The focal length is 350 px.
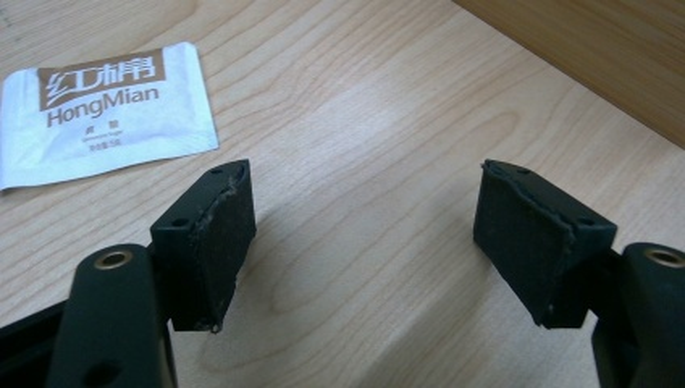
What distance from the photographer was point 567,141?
11.8 cm

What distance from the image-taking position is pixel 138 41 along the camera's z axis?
13.6 centimetres

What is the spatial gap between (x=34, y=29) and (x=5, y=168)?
6.5 centimetres

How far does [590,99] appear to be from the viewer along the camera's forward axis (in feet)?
0.412

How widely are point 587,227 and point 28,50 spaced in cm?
18.7

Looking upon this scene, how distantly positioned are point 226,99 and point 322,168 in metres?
0.044

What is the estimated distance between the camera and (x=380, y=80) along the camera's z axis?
0.421 feet

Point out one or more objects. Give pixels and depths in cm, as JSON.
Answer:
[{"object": "white sachet", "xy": [100, 113], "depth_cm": 11.5}]

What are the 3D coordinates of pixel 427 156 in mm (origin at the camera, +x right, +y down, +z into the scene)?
(28, -13, 115)

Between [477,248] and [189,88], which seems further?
[189,88]

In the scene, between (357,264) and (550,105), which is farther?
(550,105)

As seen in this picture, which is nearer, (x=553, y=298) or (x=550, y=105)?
(x=553, y=298)

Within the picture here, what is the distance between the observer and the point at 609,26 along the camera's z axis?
0.111 metres

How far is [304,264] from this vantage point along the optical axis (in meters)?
0.099

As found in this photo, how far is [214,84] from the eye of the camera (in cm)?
12.7

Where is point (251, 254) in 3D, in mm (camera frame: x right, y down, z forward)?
(-26, 17, 100)

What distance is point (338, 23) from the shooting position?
14.1 centimetres

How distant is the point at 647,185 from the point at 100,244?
0.551 ft
